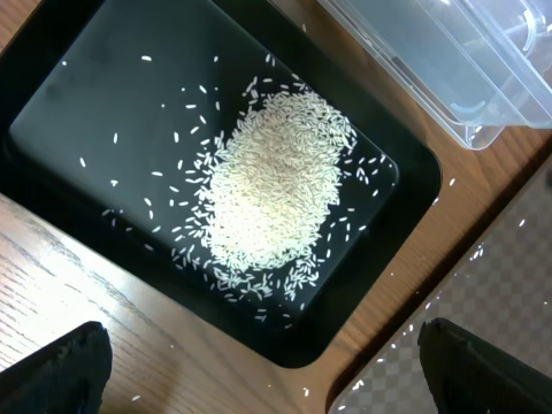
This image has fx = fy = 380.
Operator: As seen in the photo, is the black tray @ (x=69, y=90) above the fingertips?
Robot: yes
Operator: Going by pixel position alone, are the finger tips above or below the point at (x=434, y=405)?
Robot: above
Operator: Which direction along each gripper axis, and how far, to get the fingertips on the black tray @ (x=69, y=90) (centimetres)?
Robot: left 12.8 centimetres, then up 3.4 centimetres, then forward 18.5 centimetres
